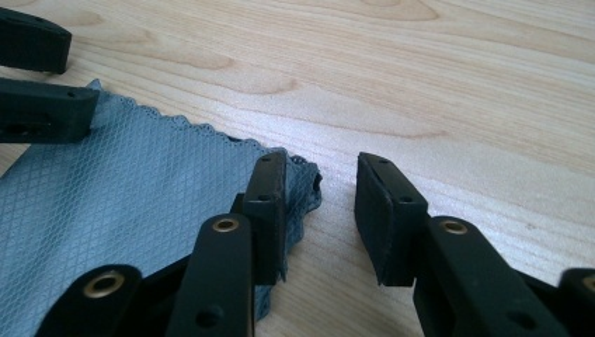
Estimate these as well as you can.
range to pixel column 35, row 90: 10.6 cm
measured distance pixel column 432, row 55 to pixel column 63, row 90: 15.0 cm
nearest pick (pixel column 166, row 83, pixel column 560, row 149): pixel column 560, row 149
